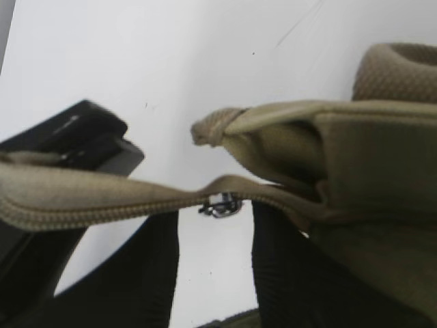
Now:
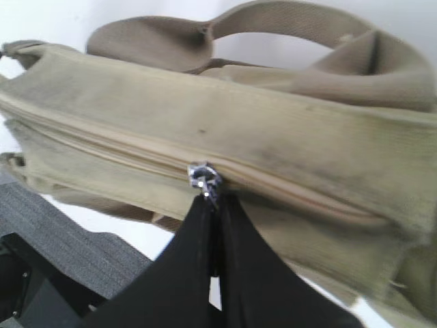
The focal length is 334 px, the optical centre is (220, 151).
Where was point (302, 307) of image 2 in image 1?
on the gripper
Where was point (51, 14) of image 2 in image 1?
[117, 91]
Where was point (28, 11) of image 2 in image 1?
[84, 93]
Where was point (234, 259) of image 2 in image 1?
on the gripper
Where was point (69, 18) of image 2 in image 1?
[143, 92]
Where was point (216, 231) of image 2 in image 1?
on the gripper
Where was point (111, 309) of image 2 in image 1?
on the gripper
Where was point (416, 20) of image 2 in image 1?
out of view
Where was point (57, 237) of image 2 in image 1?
out of view
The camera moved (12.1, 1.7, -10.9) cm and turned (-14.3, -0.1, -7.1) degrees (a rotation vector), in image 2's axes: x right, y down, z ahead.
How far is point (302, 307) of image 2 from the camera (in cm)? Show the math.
Match in image 1: it moves with the camera, so can't triangulate
Depth by eye ≈ 6.0 cm
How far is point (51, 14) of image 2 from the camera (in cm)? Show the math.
Match in image 1: (117, 91)
Lens distortion: small
With the camera's turn undone = (117, 91) rotated by (14.3, 0.1, 7.1) degrees = (123, -15)
Parallax in x = 123 - 51 = 72 px
Pixels from centre = 123 - 220 = -97 px
Depth = (focal length * move right - pixels from centre * move ahead) / parallax = (334 * 12.1 - (-97) * (-10.9)) / 72 = (4041.4 - 1057.3) / 72 = 2984.1 / 72 = 41.4 cm
